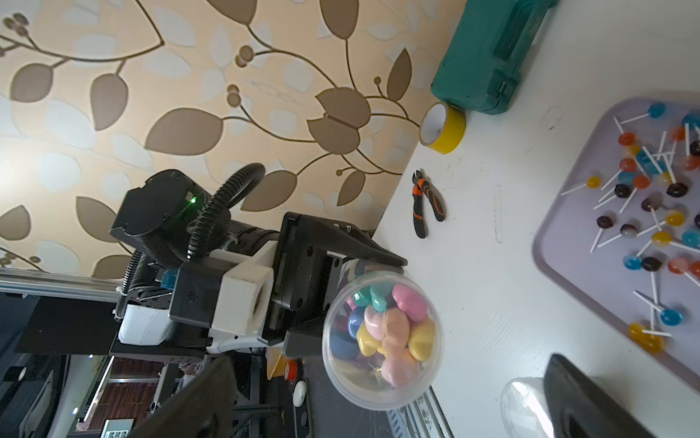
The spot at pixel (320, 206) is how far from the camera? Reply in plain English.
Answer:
Seen from the camera, the spot at pixel (320, 206) lies at a depth of 0.817 m.
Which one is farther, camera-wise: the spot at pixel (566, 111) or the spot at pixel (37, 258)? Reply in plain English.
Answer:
Seen from the camera, of the spot at pixel (566, 111) and the spot at pixel (37, 258) the further one is the spot at pixel (37, 258).
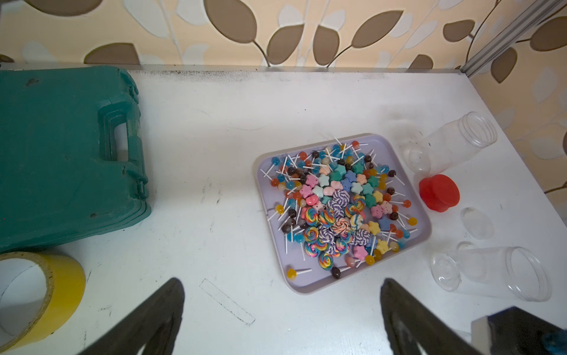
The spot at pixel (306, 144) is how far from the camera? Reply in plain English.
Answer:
Seen from the camera, the spot at pixel (306, 144) lies at a depth of 0.410 m.
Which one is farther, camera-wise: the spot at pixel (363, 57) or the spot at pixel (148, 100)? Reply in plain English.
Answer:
Seen from the camera, of the spot at pixel (363, 57) and the spot at pixel (148, 100) the further one is the spot at pixel (363, 57).
